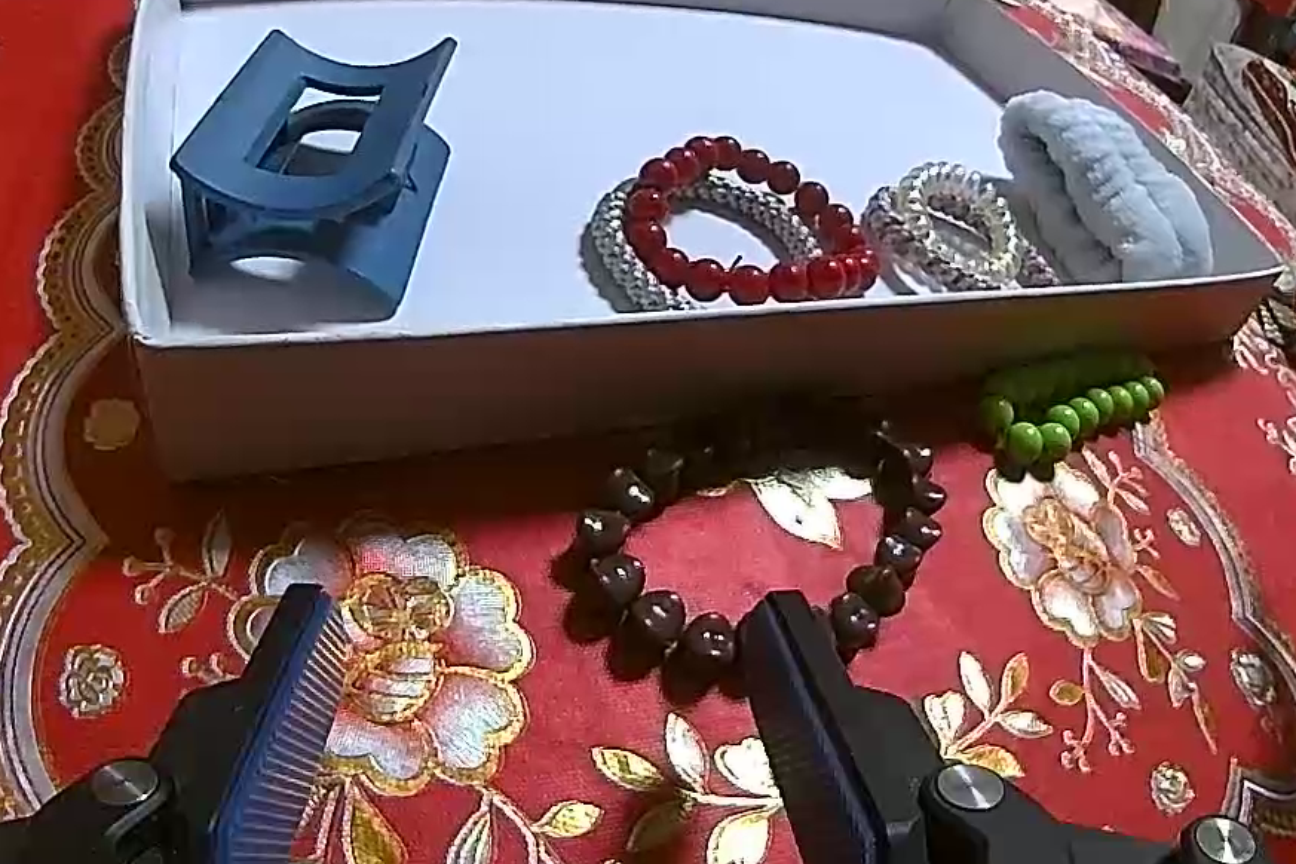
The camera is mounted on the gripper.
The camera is 5 inches above the table.
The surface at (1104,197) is 1 inch above the table.
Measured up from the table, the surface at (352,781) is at 0 inches.
